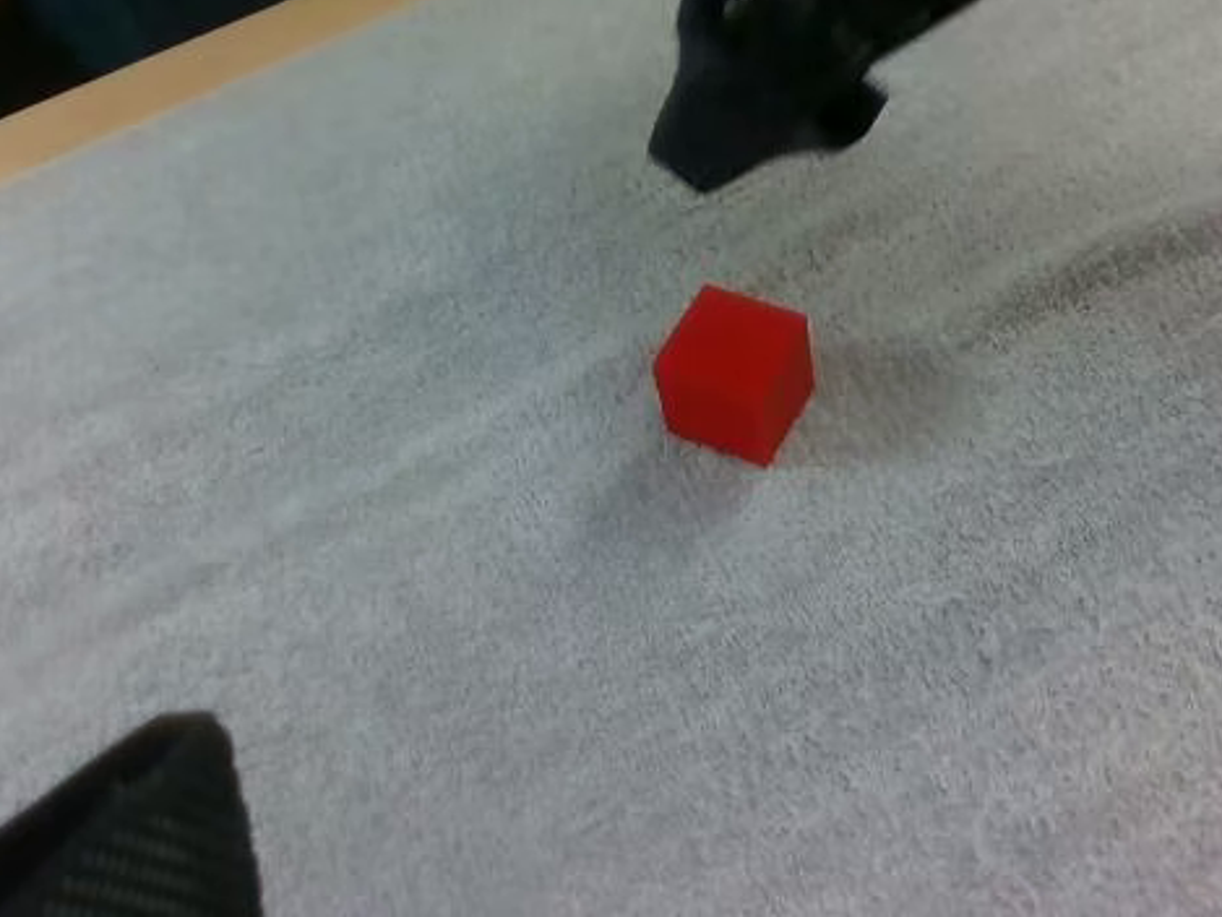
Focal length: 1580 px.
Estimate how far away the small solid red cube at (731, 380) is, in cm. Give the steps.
Actual span ≈ 4.9 cm
Endpoints: (708, 443), (761, 302)
Apparent span = √((761 - 708)² + (443 - 302)²) = 151 px
Depth = focal length · actual span / apparent span = 1580 · 4.9 / 151 = 51.3 cm
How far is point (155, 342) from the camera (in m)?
0.576
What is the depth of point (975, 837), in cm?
43.7
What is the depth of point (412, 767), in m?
0.465
